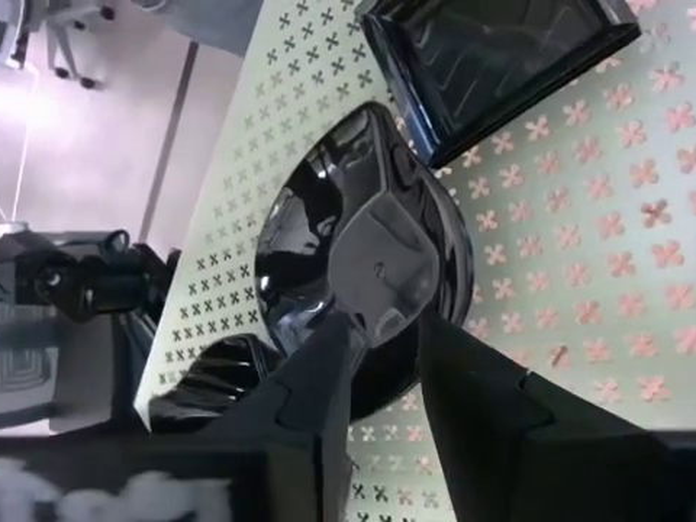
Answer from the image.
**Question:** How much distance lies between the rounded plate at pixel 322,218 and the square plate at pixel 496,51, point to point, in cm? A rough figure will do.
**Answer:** about 7 cm

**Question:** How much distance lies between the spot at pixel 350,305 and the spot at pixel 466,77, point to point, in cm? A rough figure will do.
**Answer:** about 8 cm

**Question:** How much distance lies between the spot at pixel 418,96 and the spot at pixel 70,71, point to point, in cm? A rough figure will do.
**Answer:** about 314 cm

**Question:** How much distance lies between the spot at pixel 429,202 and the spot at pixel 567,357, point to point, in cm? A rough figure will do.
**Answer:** about 6 cm

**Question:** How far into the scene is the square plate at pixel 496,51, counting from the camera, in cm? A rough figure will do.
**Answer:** about 14 cm

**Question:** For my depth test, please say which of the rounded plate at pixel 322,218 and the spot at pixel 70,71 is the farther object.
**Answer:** the spot at pixel 70,71

